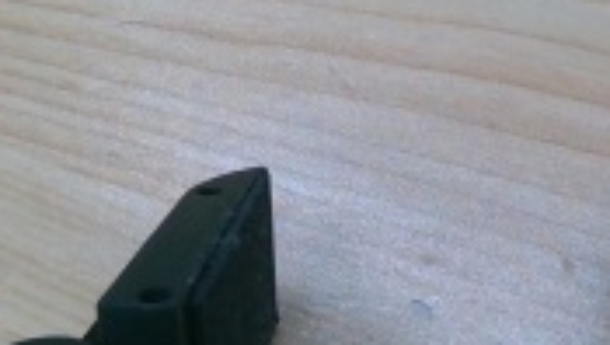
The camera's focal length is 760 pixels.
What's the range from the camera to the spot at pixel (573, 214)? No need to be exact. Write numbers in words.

eleven centimetres

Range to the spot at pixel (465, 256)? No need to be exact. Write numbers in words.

eleven centimetres

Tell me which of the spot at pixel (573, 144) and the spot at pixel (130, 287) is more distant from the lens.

the spot at pixel (573, 144)

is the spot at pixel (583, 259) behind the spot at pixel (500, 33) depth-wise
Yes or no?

no

